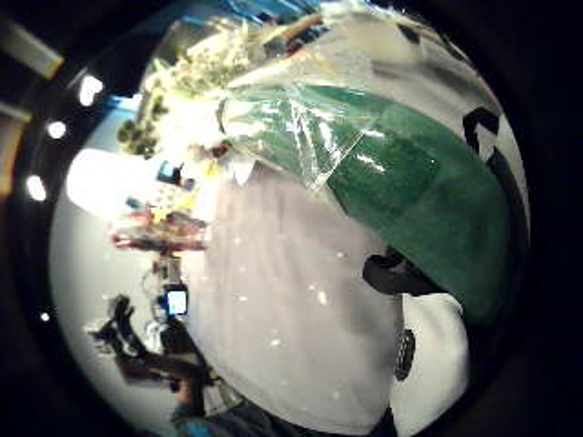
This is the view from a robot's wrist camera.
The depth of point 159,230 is 0.226 m.
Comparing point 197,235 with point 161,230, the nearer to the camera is point 161,230.
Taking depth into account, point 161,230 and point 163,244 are 0.032 m apart.
